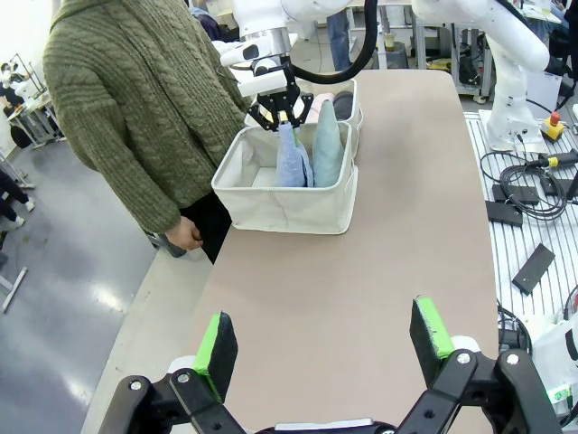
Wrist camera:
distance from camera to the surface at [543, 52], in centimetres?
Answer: 62.0
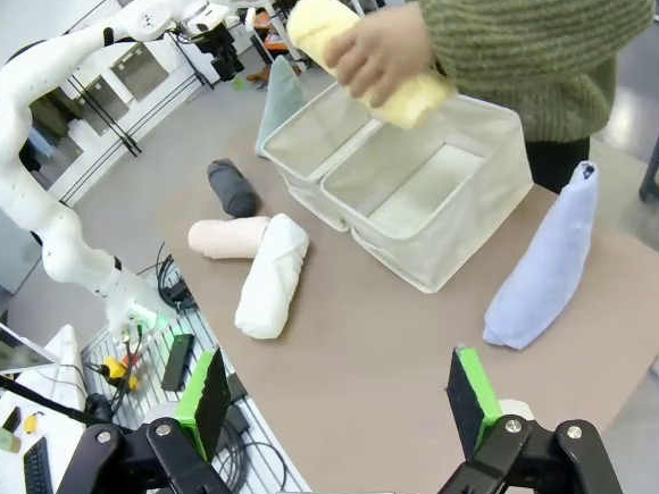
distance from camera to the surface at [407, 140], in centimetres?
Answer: 72.8
